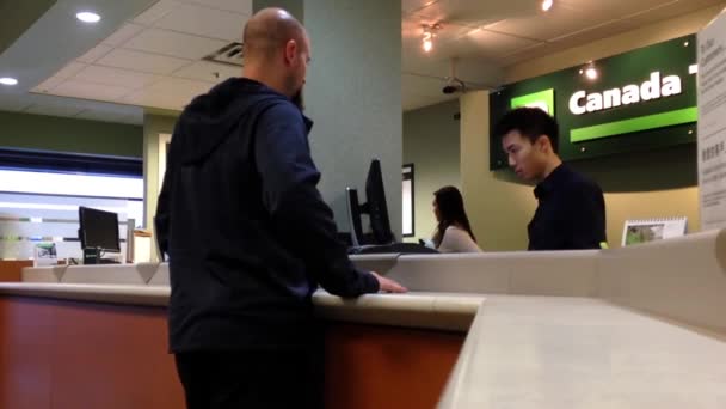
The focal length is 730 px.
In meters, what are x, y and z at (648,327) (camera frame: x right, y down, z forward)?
(0.26, 0.11, 0.68)

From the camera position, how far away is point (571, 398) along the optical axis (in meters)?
0.33

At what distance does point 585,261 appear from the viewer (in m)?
1.29

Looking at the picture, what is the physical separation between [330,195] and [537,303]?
1837mm

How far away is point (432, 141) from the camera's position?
24.8 ft

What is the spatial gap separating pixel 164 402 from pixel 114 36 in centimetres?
398

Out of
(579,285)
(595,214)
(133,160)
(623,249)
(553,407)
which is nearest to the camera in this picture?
(553,407)

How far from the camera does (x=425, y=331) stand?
1219 millimetres

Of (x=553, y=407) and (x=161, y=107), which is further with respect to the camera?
(x=161, y=107)

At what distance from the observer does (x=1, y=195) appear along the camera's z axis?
873 centimetres

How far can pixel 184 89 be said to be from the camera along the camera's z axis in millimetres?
6871

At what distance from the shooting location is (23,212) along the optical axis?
8844mm

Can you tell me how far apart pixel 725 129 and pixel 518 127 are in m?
1.32

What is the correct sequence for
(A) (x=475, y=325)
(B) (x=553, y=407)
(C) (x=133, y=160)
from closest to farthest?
(B) (x=553, y=407)
(A) (x=475, y=325)
(C) (x=133, y=160)

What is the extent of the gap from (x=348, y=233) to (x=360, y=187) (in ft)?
0.80

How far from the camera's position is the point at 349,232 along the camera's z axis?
285cm

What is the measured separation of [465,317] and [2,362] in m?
2.91

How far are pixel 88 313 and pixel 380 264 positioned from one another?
1208 millimetres

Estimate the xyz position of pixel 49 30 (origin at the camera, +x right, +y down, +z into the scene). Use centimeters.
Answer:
(-212, -117, 496)

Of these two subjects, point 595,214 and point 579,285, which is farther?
point 595,214

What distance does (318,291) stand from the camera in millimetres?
1521

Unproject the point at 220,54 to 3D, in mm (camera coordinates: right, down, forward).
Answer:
(-1125, -1182, 5785)

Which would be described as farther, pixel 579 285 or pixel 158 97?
pixel 158 97
